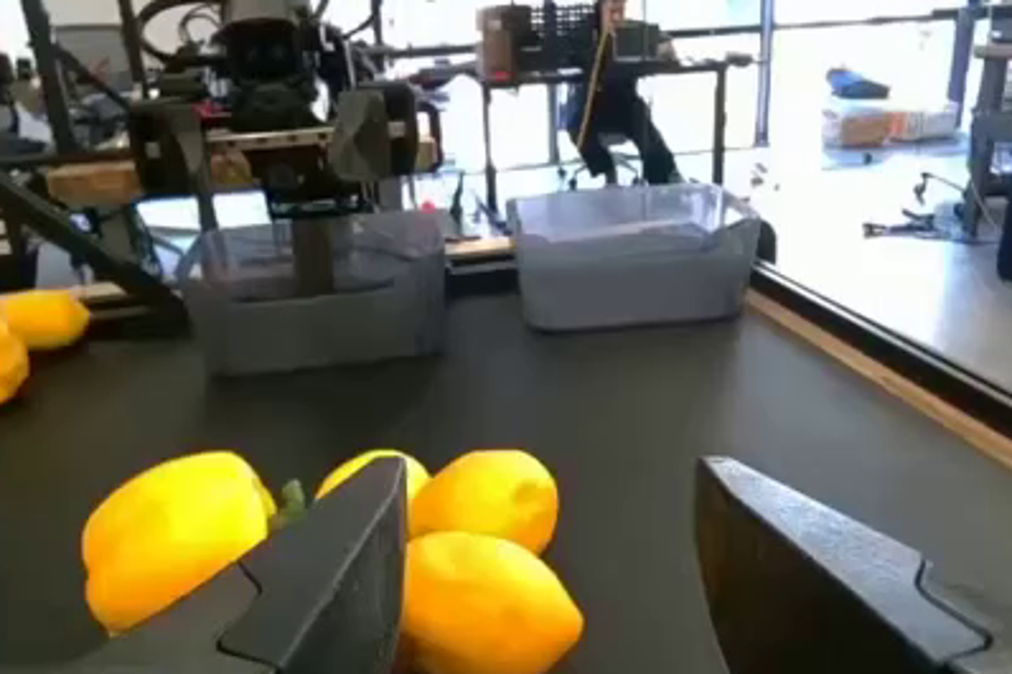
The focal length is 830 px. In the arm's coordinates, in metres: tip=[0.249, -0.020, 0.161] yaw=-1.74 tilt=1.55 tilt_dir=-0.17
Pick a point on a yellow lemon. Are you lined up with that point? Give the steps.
Yellow lemon: at (492, 624)
Spot straight below the gripper: below the image
Gap right in the image ≈ -0.020 m
Gap up in the image ≈ 0.145 m
Image right, in the arm's axes = (cos(yaw), sin(yaw)) = (cos(-1.74), sin(-1.74)) = (-0.168, -0.986)
Image up, in the arm's axes = (-sin(yaw), cos(yaw)) = (0.986, -0.168)
Move = gap right × image right + gap up × image up = -0.020 × (-0.168, -0.986) + 0.145 × (0.986, -0.168) = (0.146, -0.005) m
New position = tip + move = (0.249, -0.020) + (0.146, -0.005) = (0.395, -0.025) m
Length of the move = √(0.146² + (-0.005)²) = 0.146 m
Lined up (within 0.02 m)? 0.146 ≥ 0.02, so no
